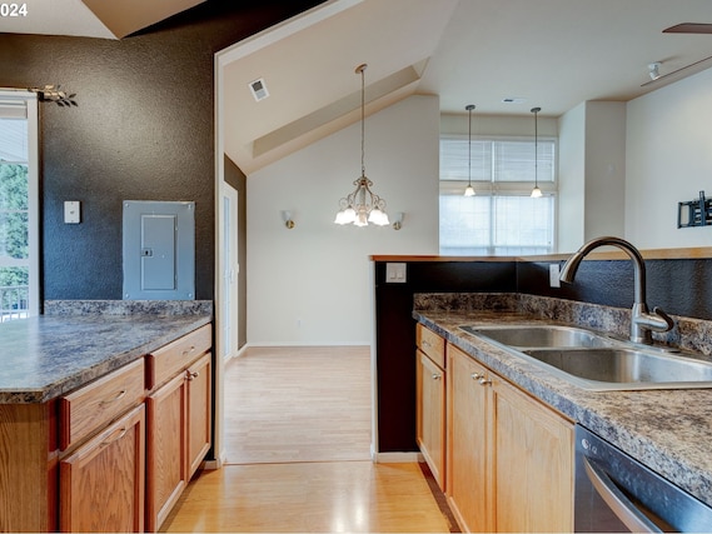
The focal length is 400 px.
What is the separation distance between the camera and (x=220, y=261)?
235 centimetres

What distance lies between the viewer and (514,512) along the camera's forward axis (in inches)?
41.6

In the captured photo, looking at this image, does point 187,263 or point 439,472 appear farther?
point 187,263

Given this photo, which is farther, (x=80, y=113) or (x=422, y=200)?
(x=422, y=200)

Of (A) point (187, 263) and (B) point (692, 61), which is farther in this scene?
(B) point (692, 61)

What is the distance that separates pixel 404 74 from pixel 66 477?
5103mm

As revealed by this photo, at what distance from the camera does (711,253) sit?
1.08m

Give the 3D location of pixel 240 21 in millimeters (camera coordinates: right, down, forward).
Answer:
(-638, -1367, 2252)

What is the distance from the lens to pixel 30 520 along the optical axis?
940mm

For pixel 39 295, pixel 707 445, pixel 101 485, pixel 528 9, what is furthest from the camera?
pixel 528 9

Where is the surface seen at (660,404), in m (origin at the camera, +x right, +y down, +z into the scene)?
(0.56, 0.25, 0.72)

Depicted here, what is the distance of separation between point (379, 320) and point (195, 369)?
3.25ft

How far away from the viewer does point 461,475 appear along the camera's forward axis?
59.6 inches

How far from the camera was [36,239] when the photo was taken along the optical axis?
86.8 inches

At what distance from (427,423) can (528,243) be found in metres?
4.96

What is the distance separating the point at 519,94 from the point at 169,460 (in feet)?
18.7

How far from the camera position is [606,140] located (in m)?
5.59

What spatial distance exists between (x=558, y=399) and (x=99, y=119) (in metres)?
2.53

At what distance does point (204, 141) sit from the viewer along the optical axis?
89.0 inches

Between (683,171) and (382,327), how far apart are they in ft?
15.9

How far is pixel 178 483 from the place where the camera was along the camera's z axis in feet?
5.79

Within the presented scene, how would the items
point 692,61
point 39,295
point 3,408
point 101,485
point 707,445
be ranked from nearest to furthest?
point 707,445, point 3,408, point 101,485, point 39,295, point 692,61

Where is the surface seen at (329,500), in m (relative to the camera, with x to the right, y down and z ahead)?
(-0.13, 1.14, 1.95)
